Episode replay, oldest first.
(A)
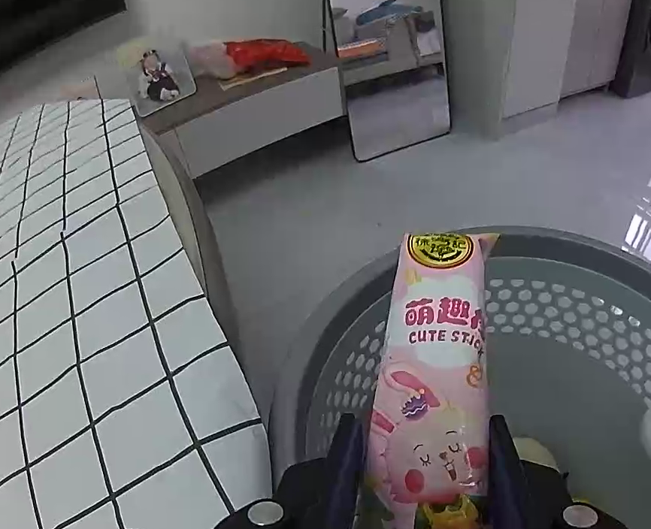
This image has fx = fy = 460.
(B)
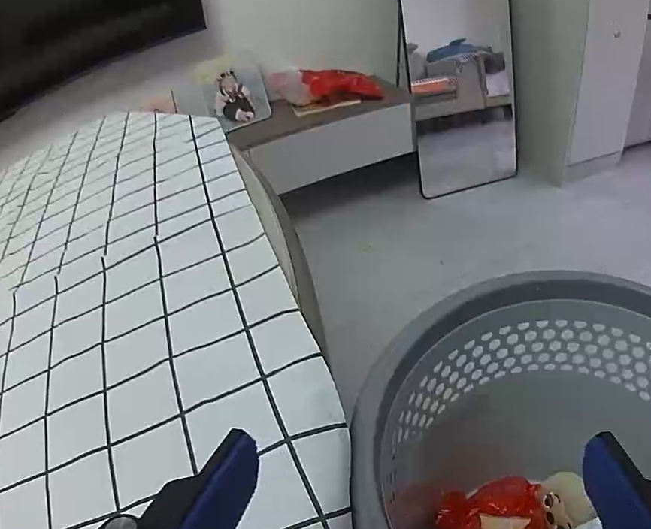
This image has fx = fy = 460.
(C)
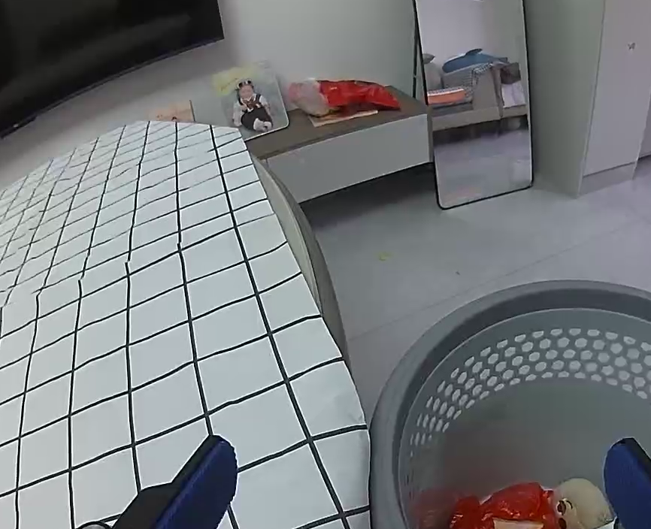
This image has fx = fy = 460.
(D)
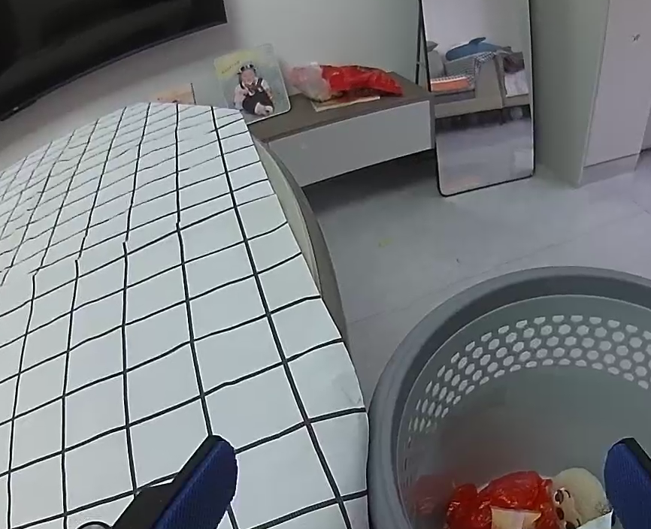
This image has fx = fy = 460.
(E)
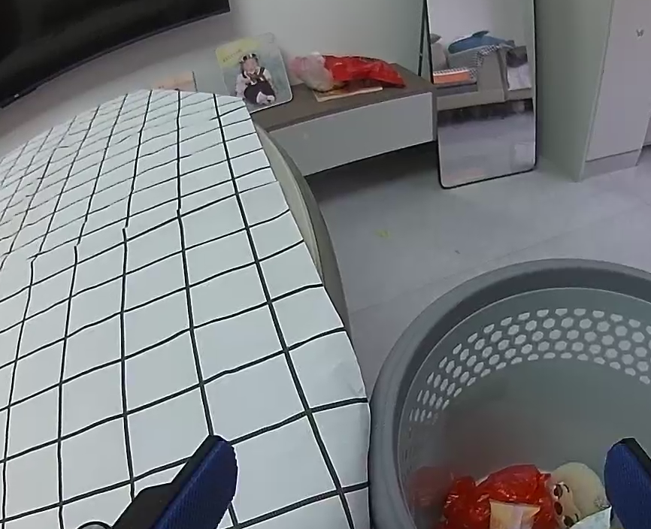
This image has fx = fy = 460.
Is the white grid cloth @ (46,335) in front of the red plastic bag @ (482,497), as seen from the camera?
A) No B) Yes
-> B) Yes
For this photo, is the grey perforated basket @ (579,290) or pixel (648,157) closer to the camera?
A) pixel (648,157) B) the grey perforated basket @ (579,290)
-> B) the grey perforated basket @ (579,290)
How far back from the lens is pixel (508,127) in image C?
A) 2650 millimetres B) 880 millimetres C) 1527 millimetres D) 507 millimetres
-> C) 1527 millimetres
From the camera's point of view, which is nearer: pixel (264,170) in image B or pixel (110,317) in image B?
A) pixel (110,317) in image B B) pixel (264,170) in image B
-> A) pixel (110,317) in image B
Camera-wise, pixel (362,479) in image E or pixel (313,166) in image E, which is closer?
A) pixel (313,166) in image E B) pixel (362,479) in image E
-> B) pixel (362,479) in image E
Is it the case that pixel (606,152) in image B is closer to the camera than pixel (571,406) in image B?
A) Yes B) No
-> B) No
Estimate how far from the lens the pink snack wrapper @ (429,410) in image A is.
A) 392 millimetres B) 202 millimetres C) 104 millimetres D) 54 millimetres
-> C) 104 millimetres
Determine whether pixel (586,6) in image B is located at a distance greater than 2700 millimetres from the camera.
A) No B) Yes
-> A) No
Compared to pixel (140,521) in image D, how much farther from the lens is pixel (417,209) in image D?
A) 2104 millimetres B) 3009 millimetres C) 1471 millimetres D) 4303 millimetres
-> C) 1471 millimetres
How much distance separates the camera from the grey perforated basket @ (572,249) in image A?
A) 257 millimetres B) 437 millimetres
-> A) 257 millimetres
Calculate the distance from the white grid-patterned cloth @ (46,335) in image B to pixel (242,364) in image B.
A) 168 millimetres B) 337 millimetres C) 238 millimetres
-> A) 168 millimetres
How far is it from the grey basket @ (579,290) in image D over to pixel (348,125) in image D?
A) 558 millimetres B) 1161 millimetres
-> B) 1161 millimetres
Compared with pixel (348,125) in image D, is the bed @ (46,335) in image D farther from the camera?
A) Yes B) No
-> B) No
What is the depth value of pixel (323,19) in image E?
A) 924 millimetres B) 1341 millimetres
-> B) 1341 millimetres
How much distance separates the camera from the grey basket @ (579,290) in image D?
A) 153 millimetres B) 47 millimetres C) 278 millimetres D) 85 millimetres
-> C) 278 millimetres
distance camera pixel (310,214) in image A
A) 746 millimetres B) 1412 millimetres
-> B) 1412 millimetres
